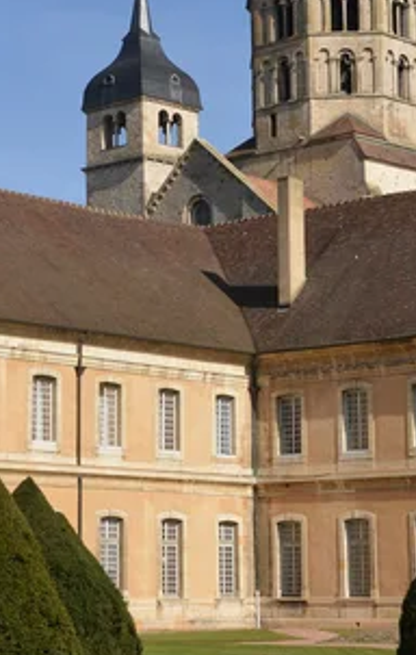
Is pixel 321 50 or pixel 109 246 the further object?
pixel 321 50

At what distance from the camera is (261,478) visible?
4100 centimetres

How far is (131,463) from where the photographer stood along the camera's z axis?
38.5m

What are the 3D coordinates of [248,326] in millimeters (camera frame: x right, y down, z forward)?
(885, -26, 41816)

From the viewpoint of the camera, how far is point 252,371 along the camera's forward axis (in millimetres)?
41193

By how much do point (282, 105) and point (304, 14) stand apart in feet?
11.9

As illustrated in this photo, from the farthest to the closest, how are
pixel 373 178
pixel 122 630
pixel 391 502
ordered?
pixel 373 178 > pixel 391 502 > pixel 122 630

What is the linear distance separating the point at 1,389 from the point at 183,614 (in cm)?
654

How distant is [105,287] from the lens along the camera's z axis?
39566mm

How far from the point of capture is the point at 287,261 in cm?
4179

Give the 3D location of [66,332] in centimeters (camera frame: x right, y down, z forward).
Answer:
(-279, 11, 3712)

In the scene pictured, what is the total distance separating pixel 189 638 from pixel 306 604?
577 cm

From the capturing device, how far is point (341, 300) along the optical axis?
40.6m

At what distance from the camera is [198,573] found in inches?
1561

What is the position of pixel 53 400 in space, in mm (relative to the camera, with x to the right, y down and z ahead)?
(-3056, 1432, 37260)

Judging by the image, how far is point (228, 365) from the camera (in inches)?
1600

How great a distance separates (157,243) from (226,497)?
21.1 ft

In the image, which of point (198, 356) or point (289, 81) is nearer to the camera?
point (198, 356)

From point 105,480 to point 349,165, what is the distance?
32.8 m

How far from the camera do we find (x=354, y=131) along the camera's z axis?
69.4m

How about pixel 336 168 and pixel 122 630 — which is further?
pixel 336 168

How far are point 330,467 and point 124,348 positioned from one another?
16.6ft

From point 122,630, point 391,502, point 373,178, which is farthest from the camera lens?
point 373,178
